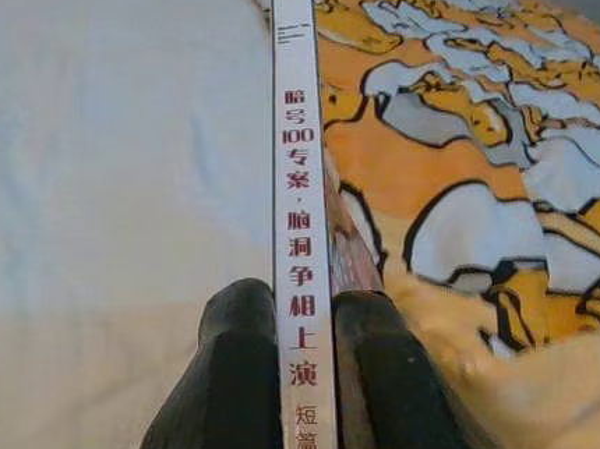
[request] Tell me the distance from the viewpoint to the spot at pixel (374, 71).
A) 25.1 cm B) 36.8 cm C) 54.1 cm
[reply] C)
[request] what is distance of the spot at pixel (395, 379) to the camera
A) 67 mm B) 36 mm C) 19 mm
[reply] A)
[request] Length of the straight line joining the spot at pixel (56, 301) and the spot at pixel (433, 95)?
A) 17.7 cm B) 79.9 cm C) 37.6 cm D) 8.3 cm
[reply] C)
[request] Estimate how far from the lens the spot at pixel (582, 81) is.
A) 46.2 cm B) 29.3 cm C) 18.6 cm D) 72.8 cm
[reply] D)
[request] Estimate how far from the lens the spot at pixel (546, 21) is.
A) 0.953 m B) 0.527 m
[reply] A)
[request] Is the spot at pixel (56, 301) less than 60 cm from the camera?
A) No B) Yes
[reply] B)
